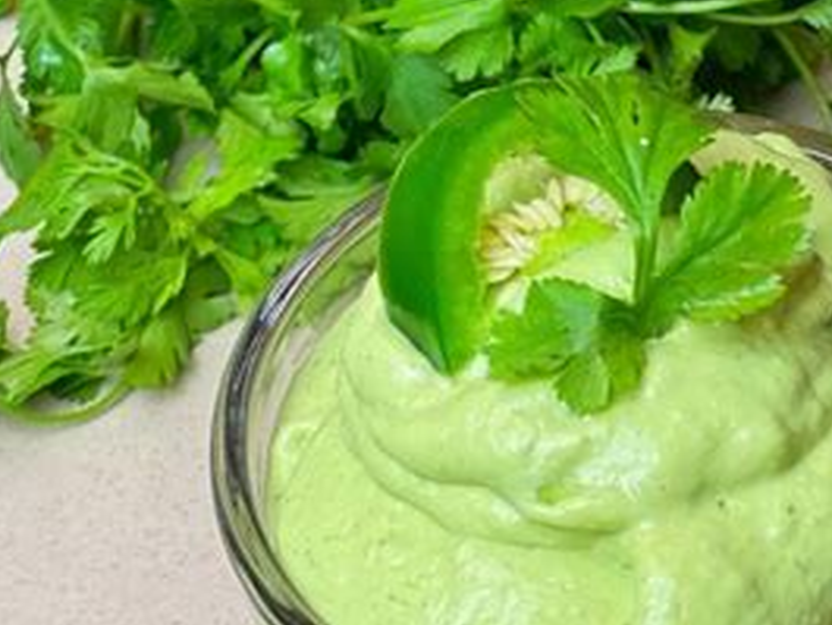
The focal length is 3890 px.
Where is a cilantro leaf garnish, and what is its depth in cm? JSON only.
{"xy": [670, 233], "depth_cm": 53.3}
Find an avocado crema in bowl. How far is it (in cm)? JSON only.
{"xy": [648, 466], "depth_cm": 51.2}
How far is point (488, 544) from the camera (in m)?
0.519
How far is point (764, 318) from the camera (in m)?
0.526
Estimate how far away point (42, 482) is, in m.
0.623
